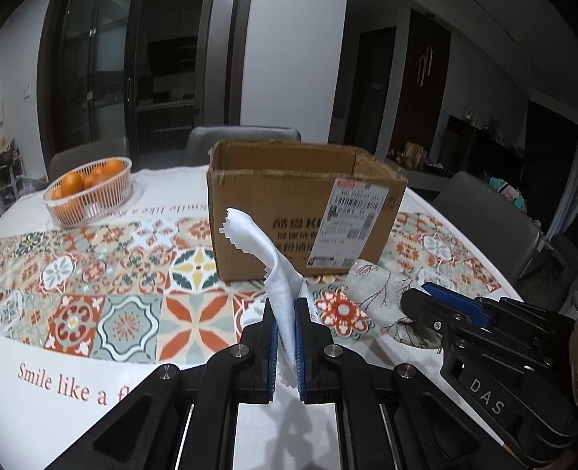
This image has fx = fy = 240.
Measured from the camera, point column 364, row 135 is 2.94 m away.
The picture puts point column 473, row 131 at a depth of 2.20 m.
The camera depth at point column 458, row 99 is 2.08 m.
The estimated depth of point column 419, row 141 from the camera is 2.38 m.
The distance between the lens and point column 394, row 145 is 2.38 m.
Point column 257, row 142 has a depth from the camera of 0.34 m.
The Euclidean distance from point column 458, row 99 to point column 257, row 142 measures 3.22 m.
